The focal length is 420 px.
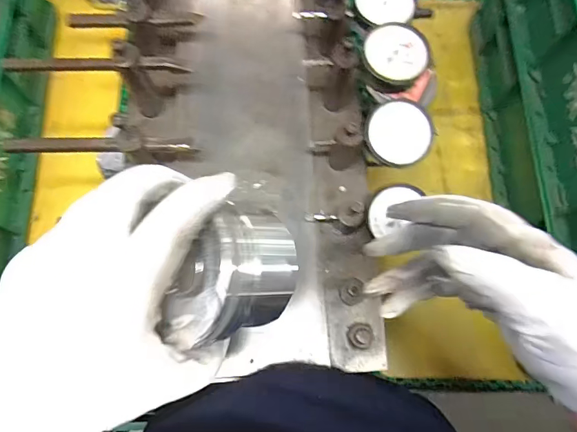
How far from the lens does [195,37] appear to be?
0.412 m

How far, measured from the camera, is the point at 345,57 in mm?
342

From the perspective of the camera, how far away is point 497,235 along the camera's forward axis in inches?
8.99

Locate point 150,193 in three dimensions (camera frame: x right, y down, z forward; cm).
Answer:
(-6.9, -1.1, 20.9)

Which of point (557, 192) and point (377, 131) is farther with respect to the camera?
point (557, 192)

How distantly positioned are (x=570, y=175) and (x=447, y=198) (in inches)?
9.95

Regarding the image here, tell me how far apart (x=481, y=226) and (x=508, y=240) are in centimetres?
1.6

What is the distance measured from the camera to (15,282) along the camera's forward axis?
198mm

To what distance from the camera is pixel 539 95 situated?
45.4cm

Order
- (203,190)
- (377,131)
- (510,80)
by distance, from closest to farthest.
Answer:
(203,190) → (377,131) → (510,80)

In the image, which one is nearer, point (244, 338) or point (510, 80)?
point (244, 338)

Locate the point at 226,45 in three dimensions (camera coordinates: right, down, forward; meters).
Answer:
(-0.060, -0.166, 0.411)

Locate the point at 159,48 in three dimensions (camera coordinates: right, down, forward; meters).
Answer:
(-0.123, -0.159, 0.400)

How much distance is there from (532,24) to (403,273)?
0.374 m

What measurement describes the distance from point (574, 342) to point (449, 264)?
6.4 cm

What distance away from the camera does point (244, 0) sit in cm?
42.5

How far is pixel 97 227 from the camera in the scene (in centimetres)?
20.2

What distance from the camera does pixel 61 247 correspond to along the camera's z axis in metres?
0.203

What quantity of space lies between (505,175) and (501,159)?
21 millimetres

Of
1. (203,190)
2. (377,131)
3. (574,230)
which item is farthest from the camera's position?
(574,230)

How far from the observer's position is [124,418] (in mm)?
202

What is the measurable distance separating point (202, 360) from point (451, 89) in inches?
20.43

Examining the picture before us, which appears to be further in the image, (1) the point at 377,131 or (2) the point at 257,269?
(1) the point at 377,131
